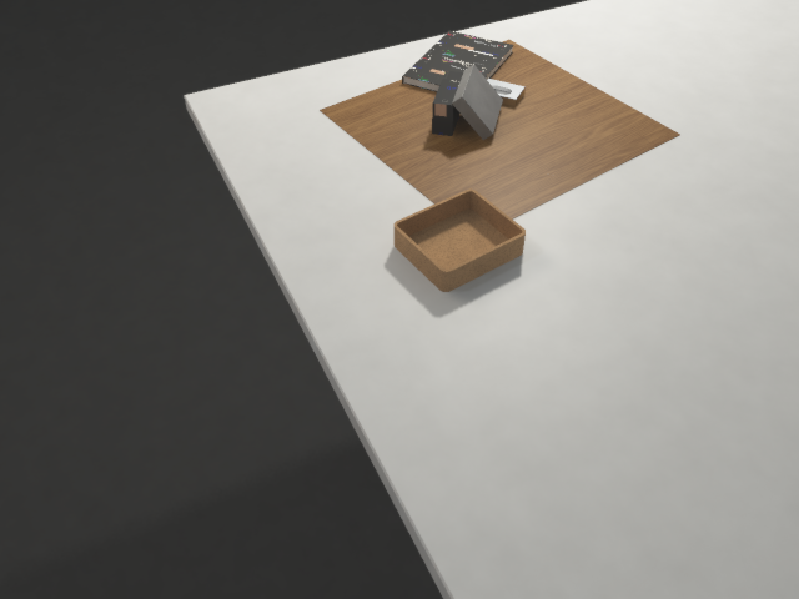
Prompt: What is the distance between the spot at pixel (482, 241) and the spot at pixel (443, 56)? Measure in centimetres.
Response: 46.2 centimetres

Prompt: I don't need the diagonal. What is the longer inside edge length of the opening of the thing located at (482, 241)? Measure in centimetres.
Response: 11.8 centimetres

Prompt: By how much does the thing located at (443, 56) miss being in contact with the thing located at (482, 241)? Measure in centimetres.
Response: 27.3 centimetres

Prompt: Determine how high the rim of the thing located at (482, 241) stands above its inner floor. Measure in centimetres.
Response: 2.9 centimetres

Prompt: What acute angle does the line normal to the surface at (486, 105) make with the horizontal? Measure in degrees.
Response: 42 deg

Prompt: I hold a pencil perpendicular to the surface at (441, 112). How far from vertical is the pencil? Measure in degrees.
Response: 90 deg

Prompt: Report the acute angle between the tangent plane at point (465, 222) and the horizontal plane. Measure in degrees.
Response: 0 deg

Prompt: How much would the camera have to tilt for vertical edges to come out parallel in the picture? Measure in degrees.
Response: 45 deg

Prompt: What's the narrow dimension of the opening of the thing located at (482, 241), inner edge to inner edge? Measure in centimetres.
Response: 10.2 centimetres

